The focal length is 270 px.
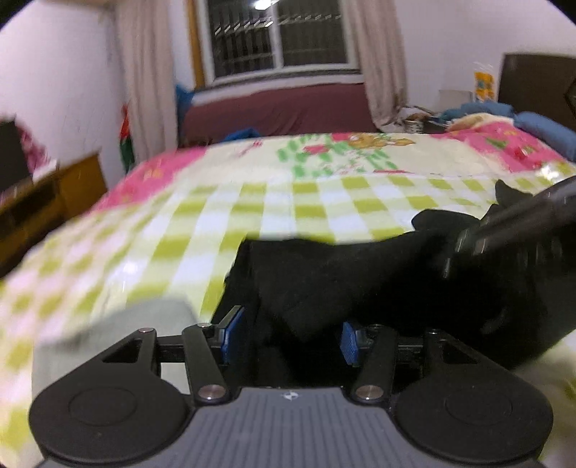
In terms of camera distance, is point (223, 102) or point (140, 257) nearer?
point (140, 257)

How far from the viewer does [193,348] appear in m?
0.080

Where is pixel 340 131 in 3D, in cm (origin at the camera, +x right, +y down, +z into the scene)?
(40.5, -86.7, 187.0)

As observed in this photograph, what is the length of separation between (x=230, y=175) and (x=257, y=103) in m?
1.484

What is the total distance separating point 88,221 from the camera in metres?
0.570

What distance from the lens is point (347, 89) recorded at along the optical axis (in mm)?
1766

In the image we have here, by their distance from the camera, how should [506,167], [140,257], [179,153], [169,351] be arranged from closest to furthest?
[169,351], [140,257], [506,167], [179,153]

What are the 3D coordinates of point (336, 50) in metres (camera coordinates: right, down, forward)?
(0.416, -1.661, 1.806)

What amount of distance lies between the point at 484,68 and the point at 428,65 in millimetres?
674

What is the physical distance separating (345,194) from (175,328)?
40.0cm

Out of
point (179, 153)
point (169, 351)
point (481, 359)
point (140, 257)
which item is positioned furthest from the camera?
point (179, 153)

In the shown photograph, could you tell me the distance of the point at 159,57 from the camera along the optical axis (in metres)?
1.556

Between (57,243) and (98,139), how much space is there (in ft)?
5.164

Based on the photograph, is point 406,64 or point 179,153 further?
point 406,64

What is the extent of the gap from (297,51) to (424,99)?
114.9cm

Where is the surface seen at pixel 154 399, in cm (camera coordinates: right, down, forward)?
(-3.3, 3.8, 5.3)

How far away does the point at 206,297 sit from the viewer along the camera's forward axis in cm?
28.9

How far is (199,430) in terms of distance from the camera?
46 mm

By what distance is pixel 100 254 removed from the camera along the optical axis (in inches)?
16.02

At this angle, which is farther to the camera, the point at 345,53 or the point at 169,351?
the point at 345,53

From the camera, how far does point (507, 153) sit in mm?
658

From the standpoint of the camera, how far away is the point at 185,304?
255 mm

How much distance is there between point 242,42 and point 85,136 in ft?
4.903
